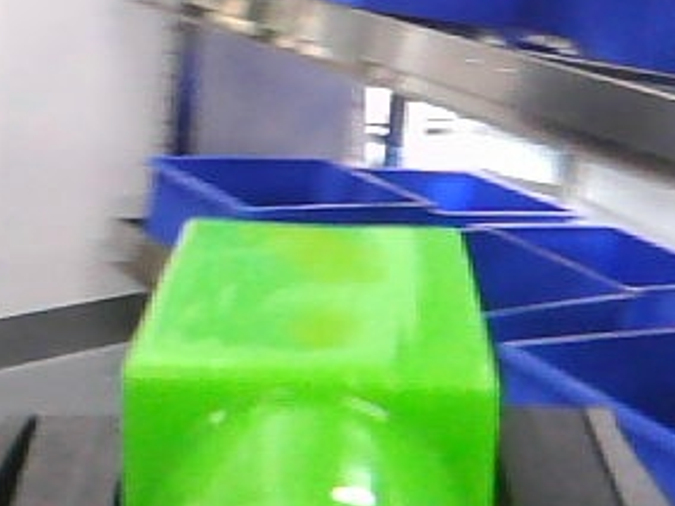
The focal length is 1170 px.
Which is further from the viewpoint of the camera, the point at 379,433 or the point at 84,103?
the point at 84,103

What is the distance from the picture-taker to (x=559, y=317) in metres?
1.923

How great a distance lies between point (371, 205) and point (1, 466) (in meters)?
2.099

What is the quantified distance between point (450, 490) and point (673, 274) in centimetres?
243.8

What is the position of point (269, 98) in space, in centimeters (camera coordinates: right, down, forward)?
(-14.8, -33.9, 254.9)

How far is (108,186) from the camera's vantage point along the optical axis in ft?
7.880

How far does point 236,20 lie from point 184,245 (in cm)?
187.2

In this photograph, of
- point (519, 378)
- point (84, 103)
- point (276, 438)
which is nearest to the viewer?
point (276, 438)

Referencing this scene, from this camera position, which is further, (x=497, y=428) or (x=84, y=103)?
(x=84, y=103)

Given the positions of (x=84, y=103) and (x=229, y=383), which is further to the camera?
(x=84, y=103)

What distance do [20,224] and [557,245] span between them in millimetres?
1087

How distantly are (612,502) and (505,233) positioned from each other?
6.880 ft

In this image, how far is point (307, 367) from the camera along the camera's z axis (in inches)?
3.68

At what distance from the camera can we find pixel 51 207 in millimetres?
2344

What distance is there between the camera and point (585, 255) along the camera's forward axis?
2484 millimetres

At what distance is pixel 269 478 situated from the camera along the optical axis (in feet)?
0.283

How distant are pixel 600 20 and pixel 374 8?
440 millimetres

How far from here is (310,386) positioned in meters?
0.093

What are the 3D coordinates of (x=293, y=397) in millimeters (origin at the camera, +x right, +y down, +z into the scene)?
(-3, 11, 93)

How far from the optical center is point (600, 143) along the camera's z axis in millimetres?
1448

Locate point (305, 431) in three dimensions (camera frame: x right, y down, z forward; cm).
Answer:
(-0.2, 1.3, 9.0)

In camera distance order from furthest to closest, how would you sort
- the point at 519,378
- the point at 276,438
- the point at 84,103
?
the point at 84,103 > the point at 519,378 > the point at 276,438

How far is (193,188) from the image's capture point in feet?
6.935
